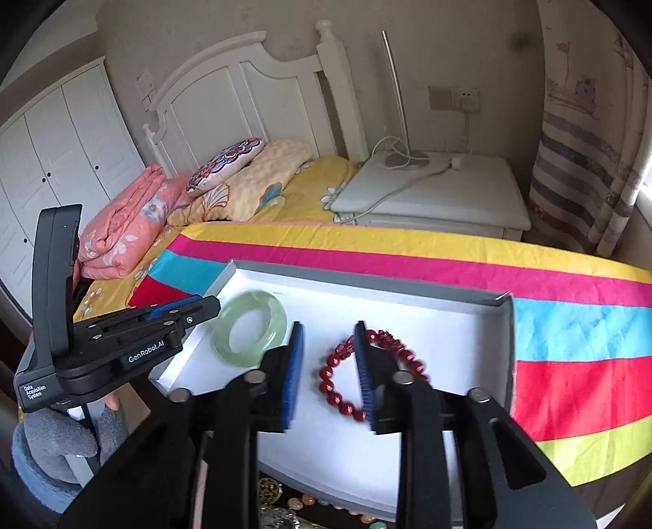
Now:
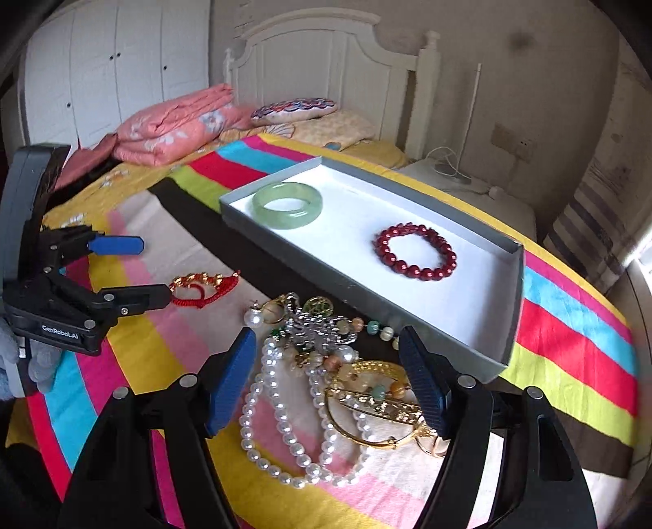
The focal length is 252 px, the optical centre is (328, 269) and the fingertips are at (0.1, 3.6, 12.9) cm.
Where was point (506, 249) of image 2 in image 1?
[490, 304]
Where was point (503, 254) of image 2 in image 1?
[488, 310]
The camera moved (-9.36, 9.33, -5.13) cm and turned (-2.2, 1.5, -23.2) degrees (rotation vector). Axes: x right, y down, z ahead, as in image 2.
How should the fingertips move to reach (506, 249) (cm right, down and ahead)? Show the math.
Same point in image 1: (490, 304)
Lens distortion: too large to triangulate
Depth by eye ≈ 22.8 cm
Right of the camera ≈ 19.9 cm
Down from the camera ≈ -2.2 cm
From the fingertips = (right, down, depth) − fingertips = (19.9, -2.2, 22.8) − (0.1, 3.6, 12.9) = (19.8, -5.8, 9.9) cm
If I closed now, would that point be between the fingertips? no
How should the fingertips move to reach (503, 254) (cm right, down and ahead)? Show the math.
Same point in image 1: (488, 310)
Lens distortion: too large to triangulate
Depth by eye ≈ 23.0 cm
Right of the camera ≈ 19.6 cm
Down from the camera ≈ -1.6 cm
From the fingertips = (right, down, depth) − fingertips = (19.6, -1.6, 23.0) − (0.1, 3.6, 12.9) = (19.5, -5.2, 10.1) cm
If I closed now, would that point be between the fingertips? no
